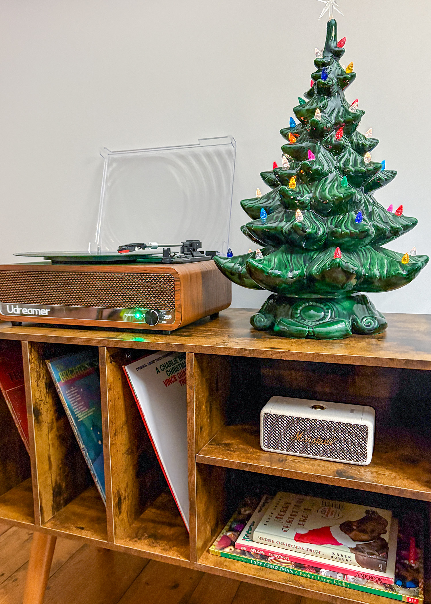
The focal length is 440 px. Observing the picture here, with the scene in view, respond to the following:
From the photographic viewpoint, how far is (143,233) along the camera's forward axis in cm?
135

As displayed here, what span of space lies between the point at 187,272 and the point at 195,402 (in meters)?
0.25

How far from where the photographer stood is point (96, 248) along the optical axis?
1402mm

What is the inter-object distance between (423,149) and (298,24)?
0.46 metres

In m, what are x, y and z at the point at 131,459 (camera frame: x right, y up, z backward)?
(-0.18, -0.35, -0.97)

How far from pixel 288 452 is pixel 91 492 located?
1.89 feet

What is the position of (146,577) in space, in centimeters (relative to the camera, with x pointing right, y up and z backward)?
(-20, -81, -129)

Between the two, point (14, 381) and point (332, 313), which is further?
point (14, 381)

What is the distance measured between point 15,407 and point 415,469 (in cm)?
88

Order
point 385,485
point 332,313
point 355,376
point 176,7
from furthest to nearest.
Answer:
point 176,7 > point 355,376 > point 332,313 > point 385,485

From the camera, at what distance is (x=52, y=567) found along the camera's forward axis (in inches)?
52.2

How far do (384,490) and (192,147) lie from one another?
101 centimetres

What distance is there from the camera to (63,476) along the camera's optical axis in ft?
3.43

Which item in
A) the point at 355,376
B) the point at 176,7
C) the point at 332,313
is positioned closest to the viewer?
the point at 332,313

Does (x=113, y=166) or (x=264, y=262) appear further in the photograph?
(x=113, y=166)

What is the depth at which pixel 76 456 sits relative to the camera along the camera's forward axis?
109 centimetres

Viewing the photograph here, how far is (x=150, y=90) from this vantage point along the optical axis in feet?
4.32

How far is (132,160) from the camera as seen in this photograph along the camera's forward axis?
1.35 m

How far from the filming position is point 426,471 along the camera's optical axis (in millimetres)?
755

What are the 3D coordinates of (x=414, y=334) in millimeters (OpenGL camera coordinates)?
(382, -62, -840)

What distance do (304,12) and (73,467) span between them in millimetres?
1286

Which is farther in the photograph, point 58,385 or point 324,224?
point 58,385

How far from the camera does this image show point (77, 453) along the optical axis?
3.59 feet
